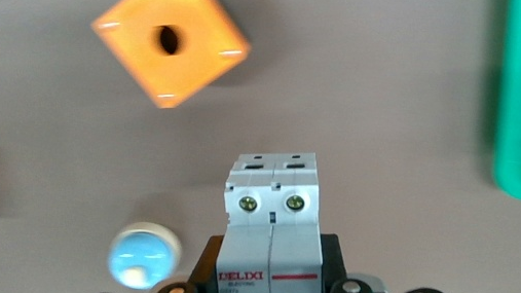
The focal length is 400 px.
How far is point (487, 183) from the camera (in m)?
0.39
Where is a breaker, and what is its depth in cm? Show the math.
Position in the image: (270, 253)
Edge pixels: (219, 254), (321, 254)
Size in pixels = 321 - 219 = 102 px
Actual size ≈ 3.5 cm
Distance from the camera = focal length · actual size / size in pixels = 400 · 3.5 / 102 = 13.7 cm
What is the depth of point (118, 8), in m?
0.27
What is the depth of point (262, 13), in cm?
33.4
